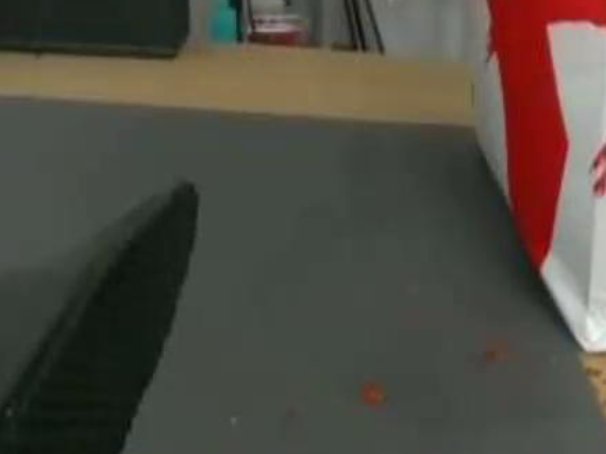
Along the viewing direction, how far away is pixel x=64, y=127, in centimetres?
61.5 centimetres

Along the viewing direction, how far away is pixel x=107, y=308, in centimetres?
9.7 centimetres

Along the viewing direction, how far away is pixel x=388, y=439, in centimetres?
29.1 centimetres

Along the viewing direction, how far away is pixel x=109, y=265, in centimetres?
9.8 centimetres

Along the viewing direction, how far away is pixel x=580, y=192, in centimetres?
32.7 centimetres

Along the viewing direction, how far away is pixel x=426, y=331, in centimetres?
35.8 centimetres

